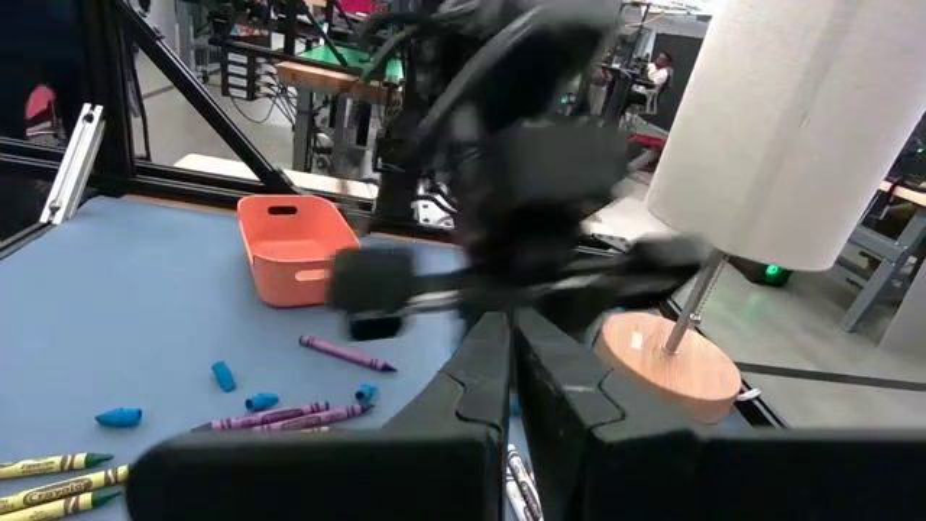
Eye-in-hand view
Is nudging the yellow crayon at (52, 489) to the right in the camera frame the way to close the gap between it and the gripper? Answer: yes
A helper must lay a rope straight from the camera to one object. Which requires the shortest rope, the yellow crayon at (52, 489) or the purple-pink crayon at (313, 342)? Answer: the yellow crayon
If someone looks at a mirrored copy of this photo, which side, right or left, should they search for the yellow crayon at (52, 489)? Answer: right
